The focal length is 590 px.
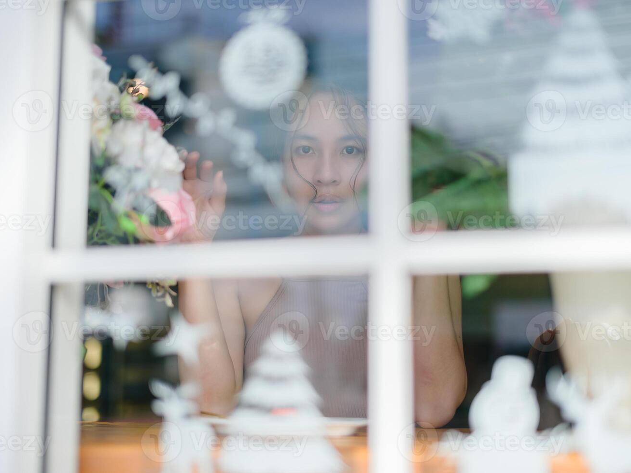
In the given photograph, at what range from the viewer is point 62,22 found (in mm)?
1034

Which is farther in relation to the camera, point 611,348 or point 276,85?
point 276,85

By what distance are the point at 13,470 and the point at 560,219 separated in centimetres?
91

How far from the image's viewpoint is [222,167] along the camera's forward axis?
106 cm

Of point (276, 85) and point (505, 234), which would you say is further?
point (276, 85)

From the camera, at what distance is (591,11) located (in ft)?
2.99

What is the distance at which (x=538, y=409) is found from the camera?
2.83ft

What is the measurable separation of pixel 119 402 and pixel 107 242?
28 cm

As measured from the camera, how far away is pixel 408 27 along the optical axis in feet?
3.01

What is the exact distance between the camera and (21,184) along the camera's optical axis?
0.97 meters

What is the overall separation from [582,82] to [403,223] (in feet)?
1.20

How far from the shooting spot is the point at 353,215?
102 cm

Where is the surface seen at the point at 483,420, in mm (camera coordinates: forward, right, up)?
(874, 249, -273)

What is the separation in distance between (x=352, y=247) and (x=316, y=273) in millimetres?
71

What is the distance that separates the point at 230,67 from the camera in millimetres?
1069

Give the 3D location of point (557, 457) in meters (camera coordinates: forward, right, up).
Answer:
(0.84, 0.34, -0.31)

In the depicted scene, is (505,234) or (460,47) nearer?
(505,234)

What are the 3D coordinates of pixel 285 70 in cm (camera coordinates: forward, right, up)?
(105, -5, 29)

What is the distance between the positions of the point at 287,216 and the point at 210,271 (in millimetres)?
190

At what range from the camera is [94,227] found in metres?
1.04

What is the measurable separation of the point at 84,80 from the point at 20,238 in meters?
0.31
